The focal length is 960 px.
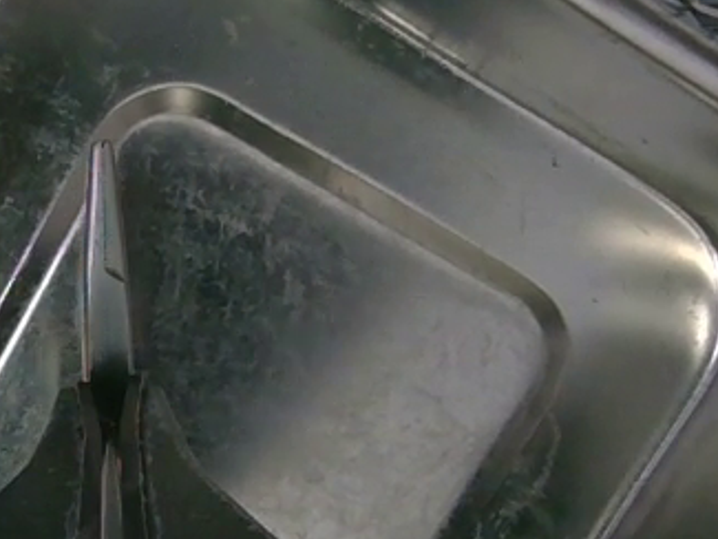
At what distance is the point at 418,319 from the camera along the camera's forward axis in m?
0.18

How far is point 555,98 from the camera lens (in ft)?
0.54

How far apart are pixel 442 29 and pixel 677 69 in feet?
0.13

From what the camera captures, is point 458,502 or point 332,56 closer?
point 332,56

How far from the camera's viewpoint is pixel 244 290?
0.543ft

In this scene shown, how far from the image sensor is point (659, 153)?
16.4 centimetres

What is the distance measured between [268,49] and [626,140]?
5.8 centimetres

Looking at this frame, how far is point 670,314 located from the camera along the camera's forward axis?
19.1 cm

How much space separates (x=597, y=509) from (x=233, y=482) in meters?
0.07

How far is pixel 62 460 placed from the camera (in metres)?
0.10

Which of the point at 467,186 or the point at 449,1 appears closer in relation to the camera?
the point at 449,1

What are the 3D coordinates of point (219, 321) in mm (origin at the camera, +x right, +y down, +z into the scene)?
(-24, 9, 165)

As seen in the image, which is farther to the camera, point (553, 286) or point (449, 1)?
point (553, 286)

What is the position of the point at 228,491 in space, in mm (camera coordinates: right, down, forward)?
(-23, 40, 170)

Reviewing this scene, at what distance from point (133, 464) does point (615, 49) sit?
8.2 centimetres

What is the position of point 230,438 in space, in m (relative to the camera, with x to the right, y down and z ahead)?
(-0.023, 0.030, 0.169)

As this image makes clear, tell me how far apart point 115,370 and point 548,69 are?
79mm

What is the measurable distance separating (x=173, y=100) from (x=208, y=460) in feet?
0.21

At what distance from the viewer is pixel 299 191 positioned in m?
0.17

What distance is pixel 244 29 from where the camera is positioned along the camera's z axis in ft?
0.52

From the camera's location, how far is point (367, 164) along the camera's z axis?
0.17 metres
